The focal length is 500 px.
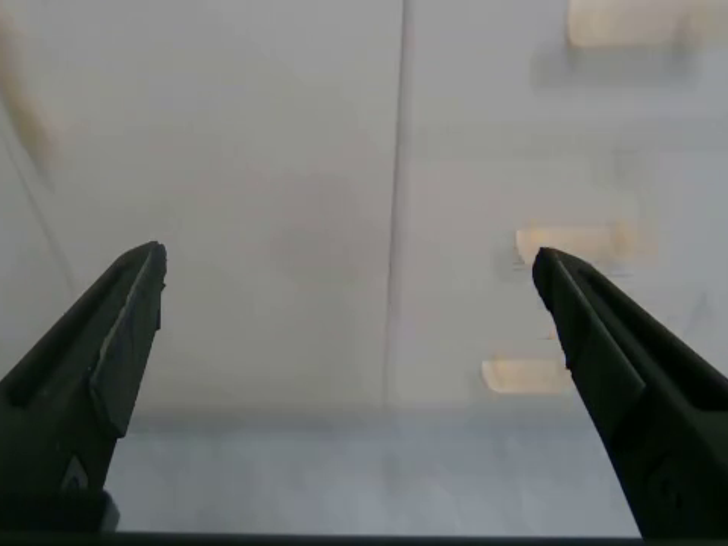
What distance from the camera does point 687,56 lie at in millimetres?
462

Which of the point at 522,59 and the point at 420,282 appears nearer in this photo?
the point at 522,59

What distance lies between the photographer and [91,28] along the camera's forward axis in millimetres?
403

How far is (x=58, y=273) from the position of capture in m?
0.577

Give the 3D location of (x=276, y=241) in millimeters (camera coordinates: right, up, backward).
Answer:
(-99, 35, -558)

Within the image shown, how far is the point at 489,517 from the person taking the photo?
74.4 cm

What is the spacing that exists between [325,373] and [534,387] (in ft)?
0.985

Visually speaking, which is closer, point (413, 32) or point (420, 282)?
point (413, 32)

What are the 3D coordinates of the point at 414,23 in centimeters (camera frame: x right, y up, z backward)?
(4.2, 20.9, -42.2)

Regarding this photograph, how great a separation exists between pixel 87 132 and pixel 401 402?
0.559m

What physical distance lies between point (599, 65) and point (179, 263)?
0.470 meters

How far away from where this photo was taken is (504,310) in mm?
648

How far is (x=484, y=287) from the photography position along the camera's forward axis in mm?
620

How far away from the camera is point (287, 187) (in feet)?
1.685

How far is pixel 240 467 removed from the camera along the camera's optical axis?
0.781m

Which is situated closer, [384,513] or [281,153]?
[281,153]

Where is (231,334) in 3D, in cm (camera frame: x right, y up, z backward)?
(-17.7, -8.2, -65.5)

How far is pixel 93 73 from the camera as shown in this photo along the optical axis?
0.427 meters

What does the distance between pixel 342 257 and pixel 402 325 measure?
0.140 metres

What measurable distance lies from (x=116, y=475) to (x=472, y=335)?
1.927 feet

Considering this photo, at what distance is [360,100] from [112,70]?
0.224m
